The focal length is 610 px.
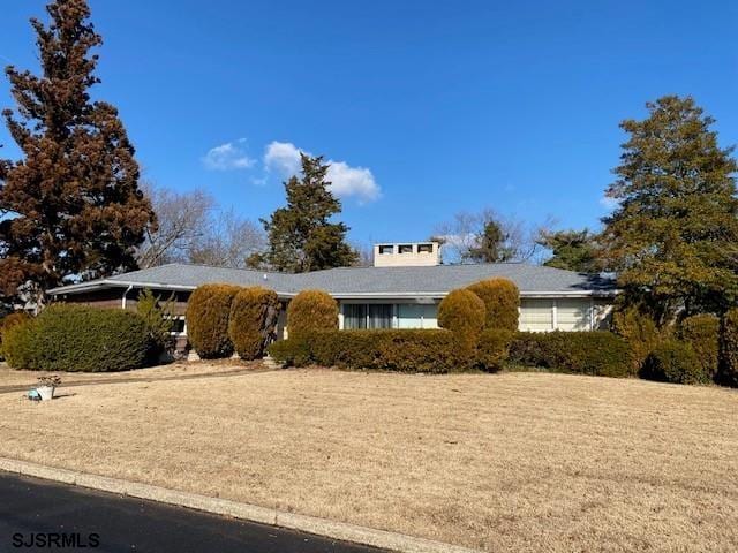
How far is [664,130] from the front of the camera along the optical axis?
57.3 feet

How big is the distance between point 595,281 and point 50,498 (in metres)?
19.4

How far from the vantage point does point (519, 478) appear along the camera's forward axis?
6.17m

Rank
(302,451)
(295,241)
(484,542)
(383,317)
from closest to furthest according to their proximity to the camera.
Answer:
(484,542), (302,451), (383,317), (295,241)

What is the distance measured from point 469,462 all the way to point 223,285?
15.4 meters

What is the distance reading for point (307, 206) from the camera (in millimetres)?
44656

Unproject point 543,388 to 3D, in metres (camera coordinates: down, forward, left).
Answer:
(2.38, 12.92, -3.69)

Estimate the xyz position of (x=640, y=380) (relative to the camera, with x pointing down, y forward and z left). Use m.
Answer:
(2.63, 15.42, -6.85)

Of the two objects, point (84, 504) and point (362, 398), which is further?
point (362, 398)

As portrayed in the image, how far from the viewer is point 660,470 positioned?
6512 millimetres

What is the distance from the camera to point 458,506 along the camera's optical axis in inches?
209

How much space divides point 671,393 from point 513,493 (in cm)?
853

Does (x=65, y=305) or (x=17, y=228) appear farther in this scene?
(x=17, y=228)

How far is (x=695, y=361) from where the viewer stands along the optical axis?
48.9ft

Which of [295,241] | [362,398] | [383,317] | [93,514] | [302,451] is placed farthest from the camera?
[295,241]

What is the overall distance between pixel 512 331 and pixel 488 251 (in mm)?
31250

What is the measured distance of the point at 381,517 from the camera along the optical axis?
16.5 ft

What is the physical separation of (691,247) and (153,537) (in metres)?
15.2

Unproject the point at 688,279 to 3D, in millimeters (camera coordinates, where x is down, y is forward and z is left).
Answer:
(73, 15391, -8054)

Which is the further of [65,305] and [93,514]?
[65,305]

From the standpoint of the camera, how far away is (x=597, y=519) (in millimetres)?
4996

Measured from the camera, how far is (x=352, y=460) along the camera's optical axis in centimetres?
689

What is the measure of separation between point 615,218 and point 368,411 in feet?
39.7
